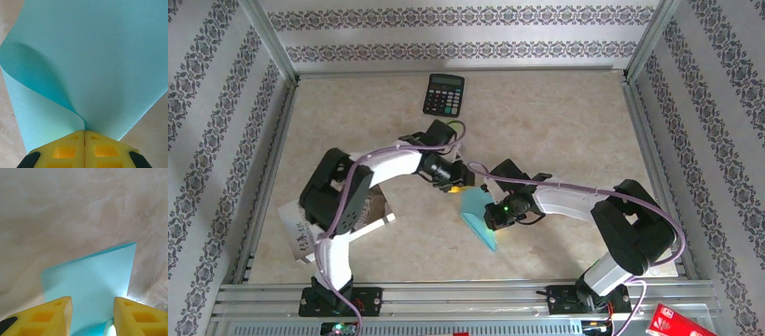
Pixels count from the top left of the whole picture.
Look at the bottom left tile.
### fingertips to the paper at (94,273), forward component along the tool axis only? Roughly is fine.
35 millimetres

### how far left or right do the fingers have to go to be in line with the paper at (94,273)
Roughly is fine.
right 1 millimetre

